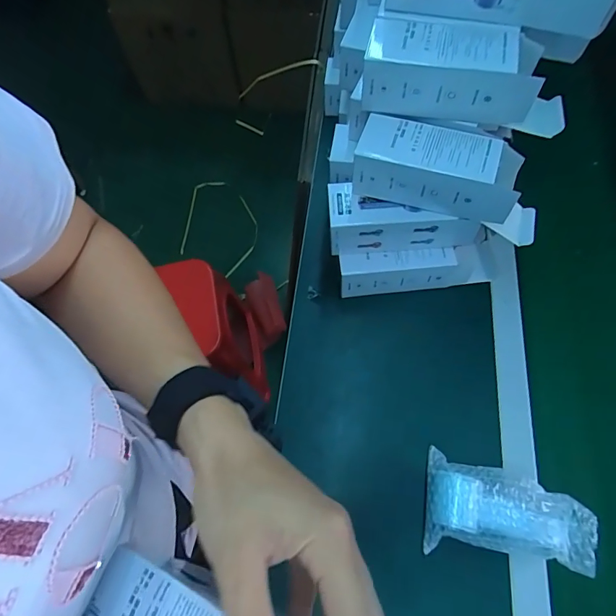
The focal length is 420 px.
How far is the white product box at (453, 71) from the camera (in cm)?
49.9
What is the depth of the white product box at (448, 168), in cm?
52.6
